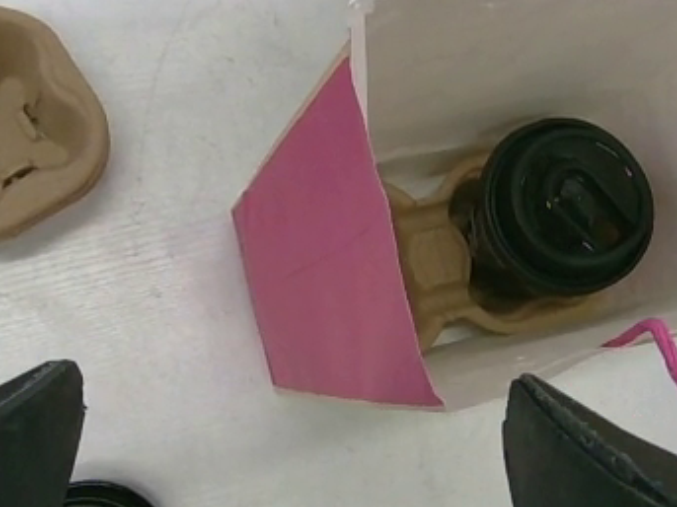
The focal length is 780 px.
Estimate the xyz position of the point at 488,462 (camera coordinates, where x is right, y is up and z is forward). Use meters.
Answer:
(0.093, -0.129, 0.476)

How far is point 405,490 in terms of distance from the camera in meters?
0.460

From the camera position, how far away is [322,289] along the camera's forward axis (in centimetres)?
27.8

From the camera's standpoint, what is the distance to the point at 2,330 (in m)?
0.418

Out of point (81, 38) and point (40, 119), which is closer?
point (40, 119)

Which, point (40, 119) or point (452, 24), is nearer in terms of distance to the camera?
point (452, 24)

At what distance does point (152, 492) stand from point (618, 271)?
274 millimetres

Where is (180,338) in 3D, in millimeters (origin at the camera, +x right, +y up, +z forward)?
(-91, -49, 441)

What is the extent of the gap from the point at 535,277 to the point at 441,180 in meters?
0.104

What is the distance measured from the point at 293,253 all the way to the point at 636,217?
0.180 meters

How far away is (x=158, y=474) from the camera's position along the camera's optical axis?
426 millimetres

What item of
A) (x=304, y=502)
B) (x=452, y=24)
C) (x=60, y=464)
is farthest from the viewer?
(x=304, y=502)

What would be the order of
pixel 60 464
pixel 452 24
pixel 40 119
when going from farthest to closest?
pixel 40 119
pixel 452 24
pixel 60 464

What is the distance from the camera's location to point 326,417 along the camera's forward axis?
0.455 metres

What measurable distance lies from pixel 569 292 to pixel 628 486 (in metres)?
0.306

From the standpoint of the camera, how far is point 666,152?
406mm

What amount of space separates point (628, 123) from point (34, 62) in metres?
0.314

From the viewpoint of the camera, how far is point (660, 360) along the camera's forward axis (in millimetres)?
516

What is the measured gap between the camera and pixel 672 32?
0.346 meters

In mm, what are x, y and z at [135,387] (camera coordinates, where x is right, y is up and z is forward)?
(-114, -76, 431)

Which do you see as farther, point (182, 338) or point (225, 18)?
point (225, 18)

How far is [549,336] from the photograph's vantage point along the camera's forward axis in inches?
16.26

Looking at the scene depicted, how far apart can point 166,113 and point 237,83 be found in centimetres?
4.7
